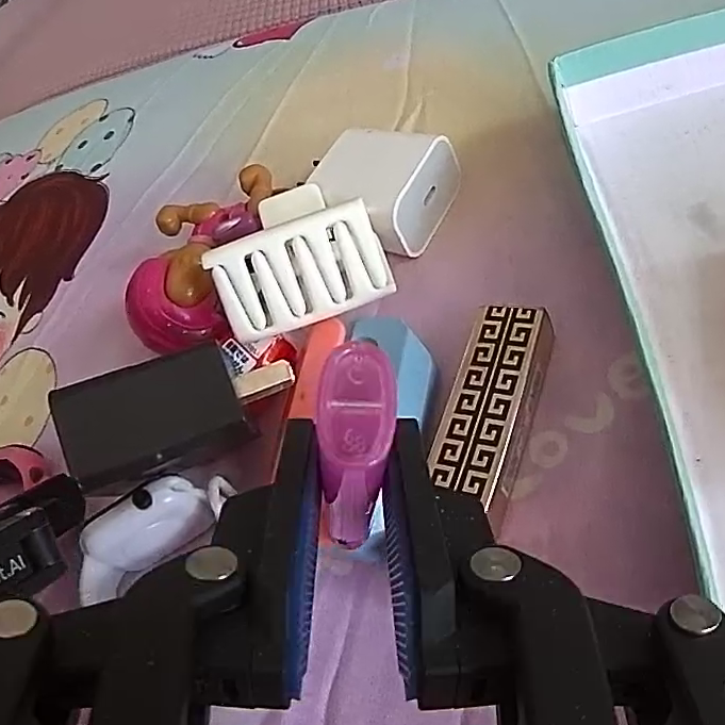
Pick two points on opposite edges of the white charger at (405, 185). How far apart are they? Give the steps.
True size ~ 5.0 cm
Edges: (337, 137), (446, 214)
Size in pixels = sqrt((446 - 337)**2 + (214 - 137)**2) = 133 px
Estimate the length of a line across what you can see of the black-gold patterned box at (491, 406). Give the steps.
True size ~ 2.3 cm
Edges: (448, 394), (530, 418)
Size in pixels = sqrt((530 - 448)**2 + (418 - 394)**2) = 85 px
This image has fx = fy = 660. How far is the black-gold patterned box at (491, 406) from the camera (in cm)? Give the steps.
Depth = focal length * true size / size in pixels = 660 * 2.3 / 85 = 17.9 cm
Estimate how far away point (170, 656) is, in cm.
6.0
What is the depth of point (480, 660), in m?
0.07
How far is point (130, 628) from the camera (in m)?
0.06
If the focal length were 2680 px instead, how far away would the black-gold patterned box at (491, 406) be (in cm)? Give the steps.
Depth = focal length * true size / size in pixels = 2680 * 2.3 / 85 = 72.5 cm
